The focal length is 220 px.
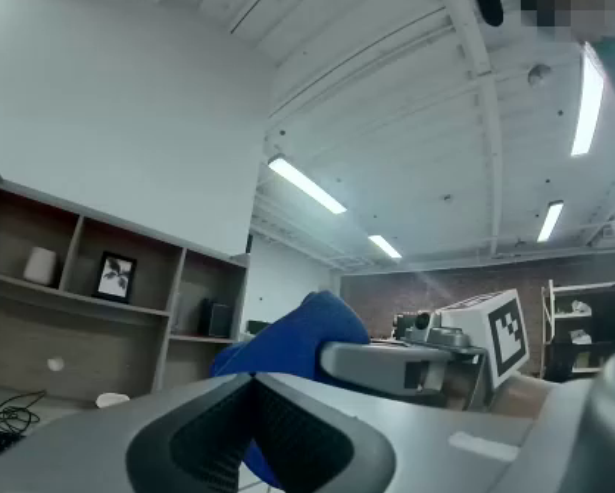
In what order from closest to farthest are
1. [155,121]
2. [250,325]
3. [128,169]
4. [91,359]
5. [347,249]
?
[91,359]
[128,169]
[155,121]
[250,325]
[347,249]

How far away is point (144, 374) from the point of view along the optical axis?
0.534m

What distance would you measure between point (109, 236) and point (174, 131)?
0.550 metres

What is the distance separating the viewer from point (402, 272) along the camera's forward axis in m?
5.389

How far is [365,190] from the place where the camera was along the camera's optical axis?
314.7cm

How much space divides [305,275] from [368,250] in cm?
157.4

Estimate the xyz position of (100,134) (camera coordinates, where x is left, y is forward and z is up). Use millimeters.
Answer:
(724, 551, 448)

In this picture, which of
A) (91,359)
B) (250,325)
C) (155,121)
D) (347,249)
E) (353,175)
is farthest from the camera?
(347,249)

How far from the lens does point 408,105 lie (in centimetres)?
189.8

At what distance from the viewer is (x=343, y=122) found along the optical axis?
2.151 m

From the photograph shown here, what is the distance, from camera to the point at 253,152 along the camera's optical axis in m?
1.159

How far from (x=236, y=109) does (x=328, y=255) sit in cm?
447.6

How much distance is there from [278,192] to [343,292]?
3.696 meters

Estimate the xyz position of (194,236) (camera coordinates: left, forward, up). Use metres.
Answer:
(0.443, 0.805, 0.048)

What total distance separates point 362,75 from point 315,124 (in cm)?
66.6

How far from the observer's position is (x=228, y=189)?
983 mm

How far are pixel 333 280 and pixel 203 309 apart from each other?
5643mm

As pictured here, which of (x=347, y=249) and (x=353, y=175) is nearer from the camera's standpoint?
(x=353, y=175)

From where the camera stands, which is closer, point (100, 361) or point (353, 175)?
point (100, 361)

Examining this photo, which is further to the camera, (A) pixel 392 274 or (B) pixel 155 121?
(A) pixel 392 274

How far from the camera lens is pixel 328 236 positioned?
450.7cm

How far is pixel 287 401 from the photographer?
73 mm

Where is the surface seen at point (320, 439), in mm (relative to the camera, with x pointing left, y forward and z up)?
(-7, 57, -60)
